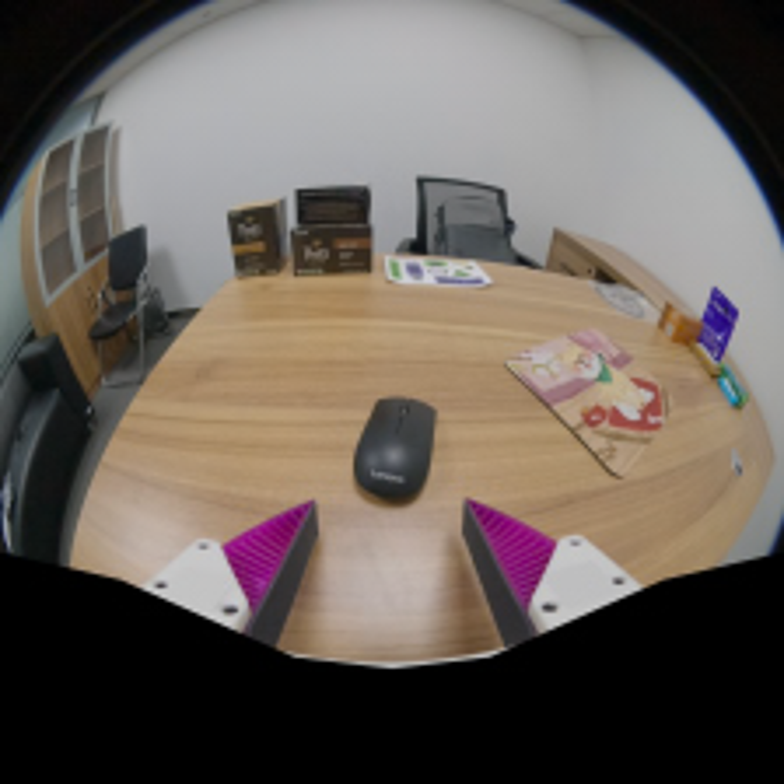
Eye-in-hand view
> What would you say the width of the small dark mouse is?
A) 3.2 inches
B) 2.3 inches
B
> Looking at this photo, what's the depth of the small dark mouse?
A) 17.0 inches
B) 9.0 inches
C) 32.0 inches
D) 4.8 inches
B
